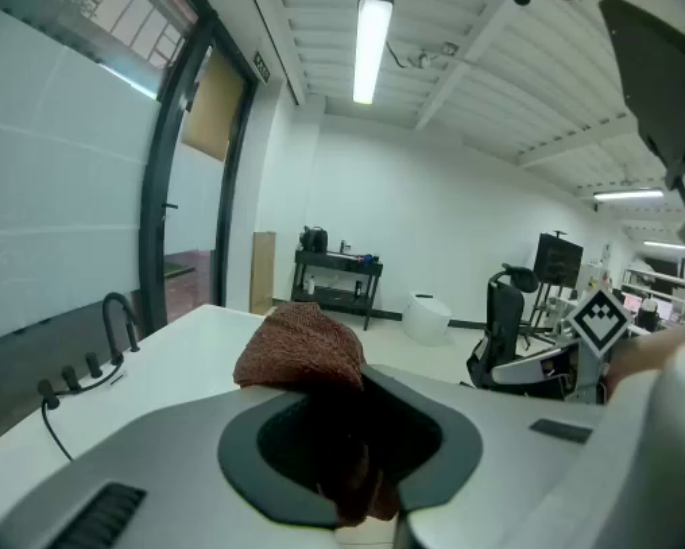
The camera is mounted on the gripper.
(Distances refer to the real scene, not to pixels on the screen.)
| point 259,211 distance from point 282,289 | 1.08 metres |
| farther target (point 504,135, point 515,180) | point 515,180 |
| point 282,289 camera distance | 2.57 metres |
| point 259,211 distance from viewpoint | 1.86 metres |
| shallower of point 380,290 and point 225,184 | point 225,184 |
